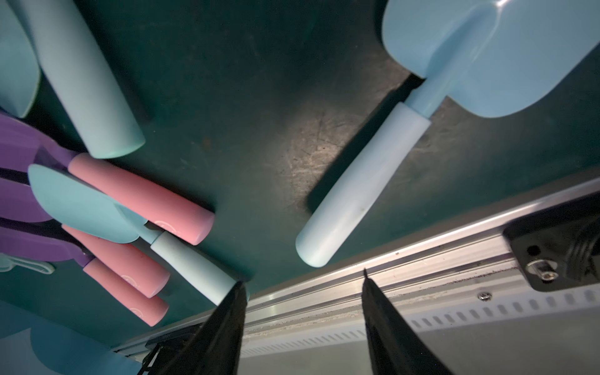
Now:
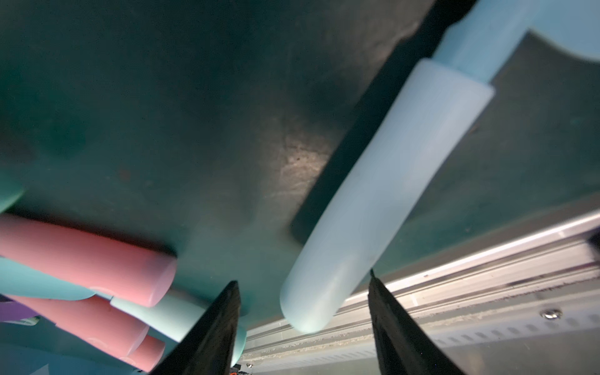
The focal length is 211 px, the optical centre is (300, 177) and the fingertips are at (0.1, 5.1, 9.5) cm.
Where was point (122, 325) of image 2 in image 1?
[151, 269]
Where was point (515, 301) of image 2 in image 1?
[460, 284]
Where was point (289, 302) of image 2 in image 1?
[302, 244]
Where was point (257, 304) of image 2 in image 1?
[262, 270]
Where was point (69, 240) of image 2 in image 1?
[148, 185]
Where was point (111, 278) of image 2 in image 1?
[171, 217]
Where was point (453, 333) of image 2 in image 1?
[416, 315]
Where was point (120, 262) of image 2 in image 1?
[180, 207]
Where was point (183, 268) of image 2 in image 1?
[214, 225]
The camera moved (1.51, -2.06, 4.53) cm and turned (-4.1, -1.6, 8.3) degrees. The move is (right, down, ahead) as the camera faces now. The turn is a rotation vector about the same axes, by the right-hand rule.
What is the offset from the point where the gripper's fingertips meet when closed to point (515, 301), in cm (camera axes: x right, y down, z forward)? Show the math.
In image 1: (460, 284)
Lens distortion: small
Corrected for the turn = (460, 284) rotated by (4.1, 1.6, -8.3) degrees = (477, 244)
Disparity in y = 244 - 301 = -57 px
Pixels from centre = 244 - 177 = 67 px
Depth = (focal length · move down - pixels from centre · move ahead) / disparity = (211 · (-2.06) - 67 · 4.53) / (-57) = (-434.66 - 303.51) / (-57) = -738.17 / (-57) = 13.0 cm
Right of the camera ≈ 13.3 cm
Down from the camera ≈ 7.2 cm
From the fingertips = (right, down, depth) - fingertips = (13.3, 7.2, 13.0) - (0.1, 5.1, 9.5) = (13.2, 2.1, 3.5) cm
Would the fingertips close on that exact spot? no
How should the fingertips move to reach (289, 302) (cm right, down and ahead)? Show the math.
In image 1: (302, 244)
Lens distortion: small
Corrected for the turn = (302, 244) rotated by (4.1, 1.6, -8.3) degrees = (316, 226)
Disparity in y = 226 - 302 = -76 px
Pixels from centre = 226 - 177 = 49 px
Depth = (focal length · move down - pixels from centre · move ahead) / disparity = (211 · (-2.06) - 49 · 4.53) / (-76) = (-434.66 - 221.97) / (-76) = -656.63 / (-76) = 8.6 cm
Right of the camera ≈ -0.4 cm
Down from the camera ≈ 4.8 cm
From the fingertips = (right, down, depth) - fingertips = (-0.4, 4.8, 8.6) - (0.1, 5.1, 9.5) = (-0.5, -0.3, -0.9) cm
Would the fingertips close on that exact spot? yes
